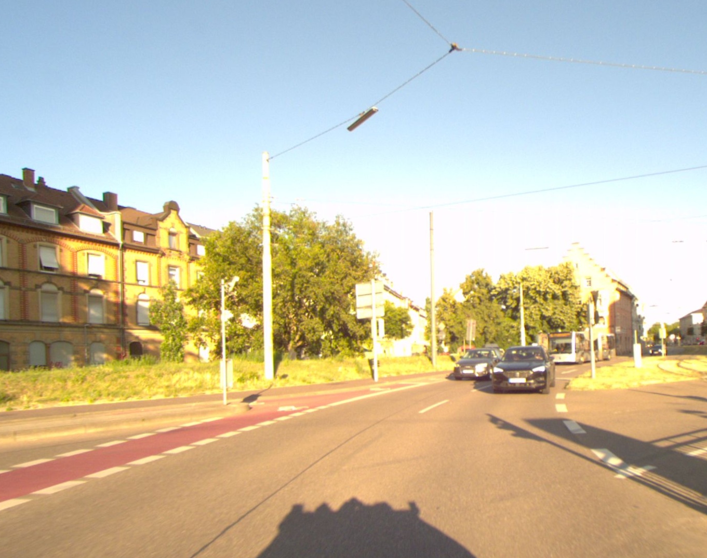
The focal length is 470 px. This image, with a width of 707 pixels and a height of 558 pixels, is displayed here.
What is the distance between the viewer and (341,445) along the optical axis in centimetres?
824

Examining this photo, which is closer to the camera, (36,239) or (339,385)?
(339,385)

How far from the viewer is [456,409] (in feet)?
39.9

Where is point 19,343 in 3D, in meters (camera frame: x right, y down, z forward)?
(-21.80, 4.72, 36.13)

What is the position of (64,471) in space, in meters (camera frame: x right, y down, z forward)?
(-4.09, 2.83, 7.40)

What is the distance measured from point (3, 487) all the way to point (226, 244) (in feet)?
85.4

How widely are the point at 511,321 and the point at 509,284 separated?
622cm

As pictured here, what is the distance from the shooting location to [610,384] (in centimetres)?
1566

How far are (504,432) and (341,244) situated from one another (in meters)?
26.4

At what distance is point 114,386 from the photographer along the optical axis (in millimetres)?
16540

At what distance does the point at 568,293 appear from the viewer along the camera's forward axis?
70.3 metres

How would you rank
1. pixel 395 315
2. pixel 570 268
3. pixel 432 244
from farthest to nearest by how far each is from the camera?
pixel 570 268
pixel 395 315
pixel 432 244

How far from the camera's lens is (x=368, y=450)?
7629mm

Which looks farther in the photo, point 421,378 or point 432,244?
point 432,244

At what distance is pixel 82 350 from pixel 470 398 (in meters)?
34.0

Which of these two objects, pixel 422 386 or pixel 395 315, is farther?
pixel 395 315

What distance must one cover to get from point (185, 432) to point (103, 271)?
35.0 meters

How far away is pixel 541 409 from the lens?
11.3m

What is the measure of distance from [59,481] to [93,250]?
124 ft

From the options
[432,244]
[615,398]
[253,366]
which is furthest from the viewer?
[432,244]

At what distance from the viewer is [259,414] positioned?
1263 cm

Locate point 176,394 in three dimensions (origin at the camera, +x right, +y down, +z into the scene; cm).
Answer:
(-593, 410, 1743)

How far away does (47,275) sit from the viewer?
38330 mm
